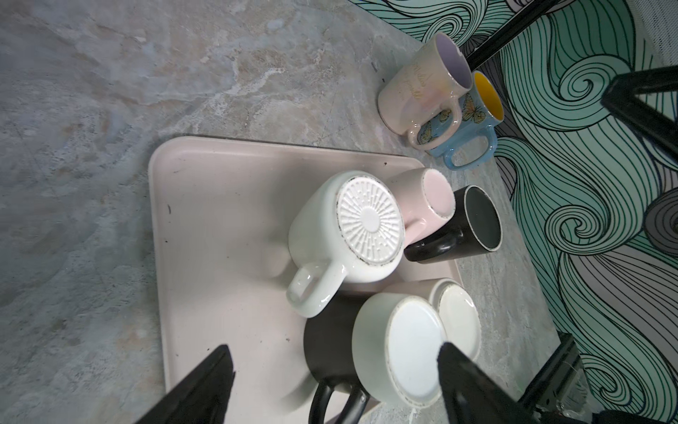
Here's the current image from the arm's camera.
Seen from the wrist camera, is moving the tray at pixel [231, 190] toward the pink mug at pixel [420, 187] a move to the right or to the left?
Right
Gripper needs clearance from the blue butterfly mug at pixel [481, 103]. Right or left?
Left
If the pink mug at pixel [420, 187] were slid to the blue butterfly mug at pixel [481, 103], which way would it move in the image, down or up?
Up
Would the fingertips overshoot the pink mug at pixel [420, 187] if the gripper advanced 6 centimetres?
No
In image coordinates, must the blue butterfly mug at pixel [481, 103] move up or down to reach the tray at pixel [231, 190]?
Down
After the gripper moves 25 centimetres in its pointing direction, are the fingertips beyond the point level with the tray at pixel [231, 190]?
Yes
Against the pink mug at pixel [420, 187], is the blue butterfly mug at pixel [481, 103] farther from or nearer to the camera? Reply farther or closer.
Farther
